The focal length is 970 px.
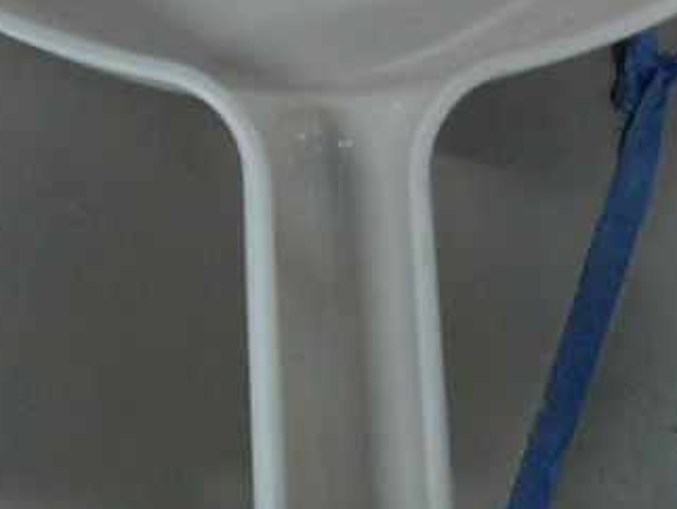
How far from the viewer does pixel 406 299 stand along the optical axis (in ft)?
0.507

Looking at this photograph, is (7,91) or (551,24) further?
(7,91)

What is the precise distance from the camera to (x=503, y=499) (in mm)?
240

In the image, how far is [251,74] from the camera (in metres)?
0.220

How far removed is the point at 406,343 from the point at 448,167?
92 mm

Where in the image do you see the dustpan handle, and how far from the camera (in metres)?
(347, 425), 0.155 metres

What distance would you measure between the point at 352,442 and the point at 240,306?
85 millimetres

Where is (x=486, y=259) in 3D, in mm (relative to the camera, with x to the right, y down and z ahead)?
(36, 1, 238)

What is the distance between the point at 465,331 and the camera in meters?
0.238

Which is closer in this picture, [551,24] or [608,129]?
[551,24]

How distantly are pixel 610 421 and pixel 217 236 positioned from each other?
106 millimetres

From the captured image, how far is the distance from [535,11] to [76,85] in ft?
0.349

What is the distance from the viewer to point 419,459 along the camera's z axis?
148 millimetres

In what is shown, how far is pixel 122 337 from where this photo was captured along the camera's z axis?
9.13 inches

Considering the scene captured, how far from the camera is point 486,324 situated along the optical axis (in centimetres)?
23.8

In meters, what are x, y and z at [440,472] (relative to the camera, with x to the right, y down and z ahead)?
(0.015, 0.033, 0.145)

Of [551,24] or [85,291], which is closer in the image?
[551,24]

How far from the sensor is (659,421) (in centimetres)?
24.2
